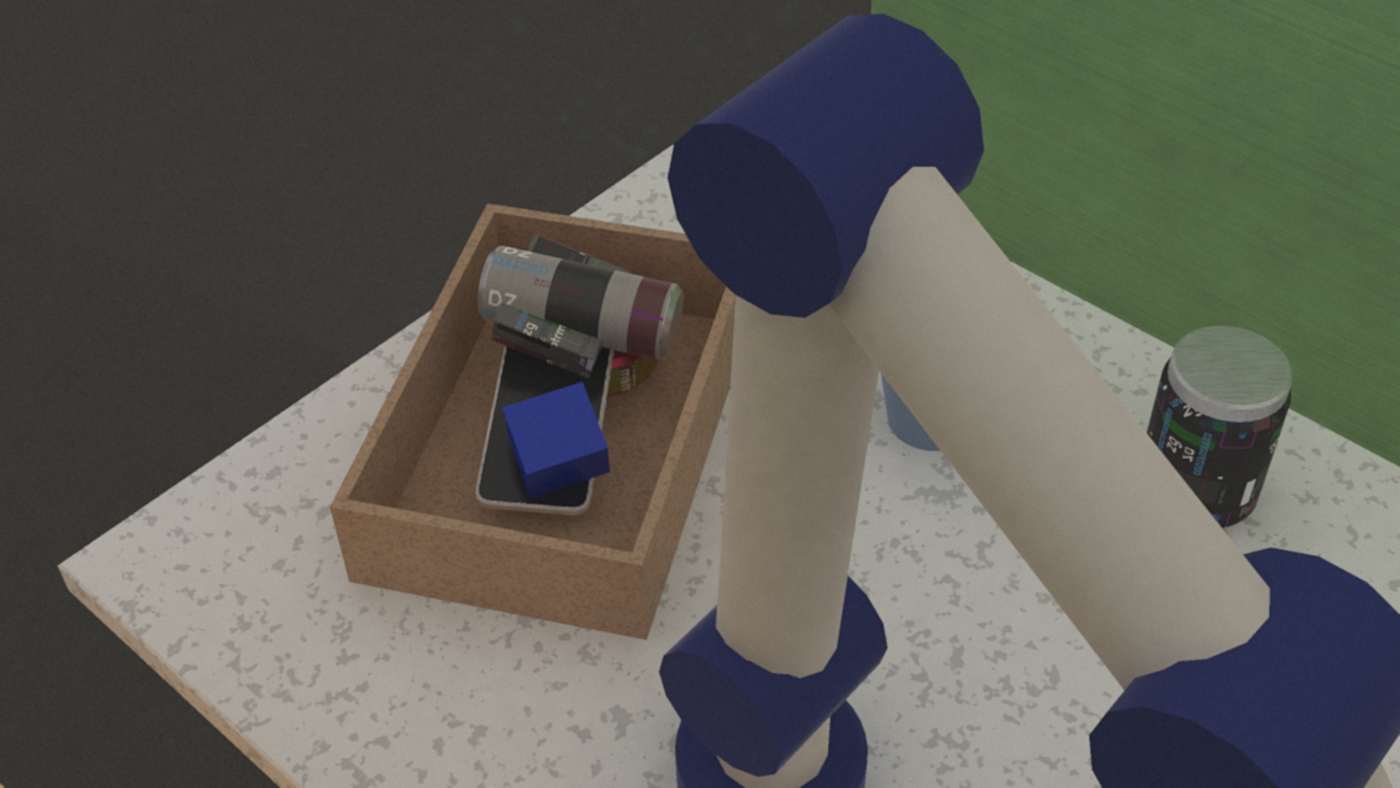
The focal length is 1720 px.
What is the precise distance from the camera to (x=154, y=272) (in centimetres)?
272.2

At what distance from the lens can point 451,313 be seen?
119.8 cm

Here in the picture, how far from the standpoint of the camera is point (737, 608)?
2.792 ft

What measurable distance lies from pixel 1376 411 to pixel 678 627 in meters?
0.694

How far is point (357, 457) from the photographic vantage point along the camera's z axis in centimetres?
108.8

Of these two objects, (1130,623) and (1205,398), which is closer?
(1130,623)

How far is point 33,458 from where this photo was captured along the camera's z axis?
2.448m

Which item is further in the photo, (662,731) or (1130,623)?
(662,731)

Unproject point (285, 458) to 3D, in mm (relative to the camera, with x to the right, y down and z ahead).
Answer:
(-287, 45, 1189)

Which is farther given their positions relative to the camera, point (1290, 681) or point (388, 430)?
point (388, 430)

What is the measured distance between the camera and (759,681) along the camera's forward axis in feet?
2.855

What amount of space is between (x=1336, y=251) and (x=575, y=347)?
0.640m

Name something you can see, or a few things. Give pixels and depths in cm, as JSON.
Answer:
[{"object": "jar", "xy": [1222, 416], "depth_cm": 105.6}, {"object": "can", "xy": [584, 300], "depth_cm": 115.5}]

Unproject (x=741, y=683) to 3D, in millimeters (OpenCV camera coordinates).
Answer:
(21, 146, 867)

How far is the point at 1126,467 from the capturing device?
61.0cm

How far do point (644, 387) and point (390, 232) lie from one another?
1642 mm

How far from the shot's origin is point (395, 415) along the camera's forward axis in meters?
1.122

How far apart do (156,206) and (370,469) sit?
6.258ft
